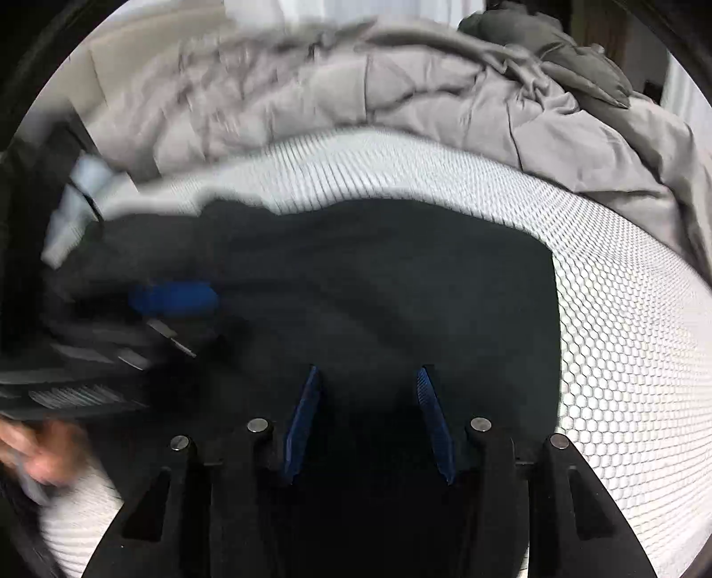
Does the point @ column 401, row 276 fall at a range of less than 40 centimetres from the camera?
yes

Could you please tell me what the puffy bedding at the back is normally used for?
It is normally used to keep a person warm in bed.

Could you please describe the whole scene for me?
A dark piece of fabric lies on a white surface with a honeycomb-like texture, with rumpled grey bedding behind it. Black gripper jaws with blue inner pads reach in from the bottom edge. On the left, a blurry dark device and part of a hand can be seen.

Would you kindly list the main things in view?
Dark fabric, grey bedding, white textured surface, black gripper jaws, blurry dark device, part of a hand

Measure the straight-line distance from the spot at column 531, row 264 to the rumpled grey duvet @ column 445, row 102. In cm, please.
The distance separating the spot at column 531, row 264 and the rumpled grey duvet @ column 445, row 102 is roughly 30.8 centimetres.

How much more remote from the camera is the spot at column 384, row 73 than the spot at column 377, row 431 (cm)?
The spot at column 384, row 73 is farther from the camera than the spot at column 377, row 431 by 20.6 centimetres.

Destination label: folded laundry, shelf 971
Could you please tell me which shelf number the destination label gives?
Shelf 971

